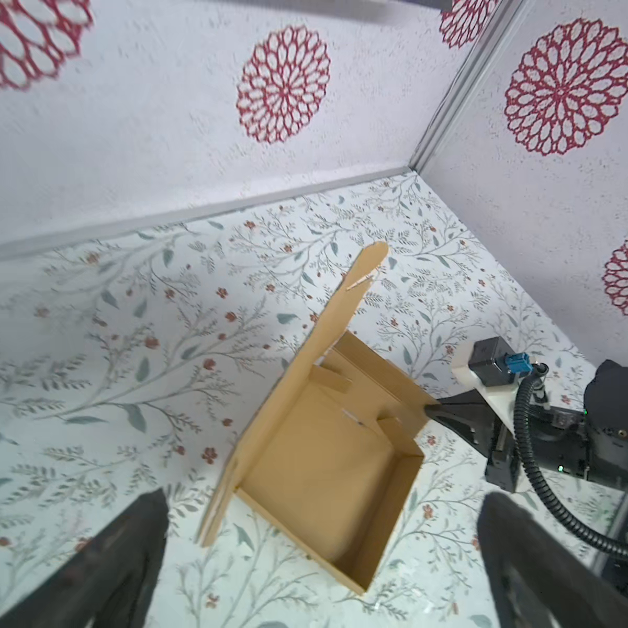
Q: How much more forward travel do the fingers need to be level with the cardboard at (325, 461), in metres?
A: 0.240 m more.
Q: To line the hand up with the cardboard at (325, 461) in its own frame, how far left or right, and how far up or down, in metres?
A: It's 0.002 m to the left and 0.256 m down.
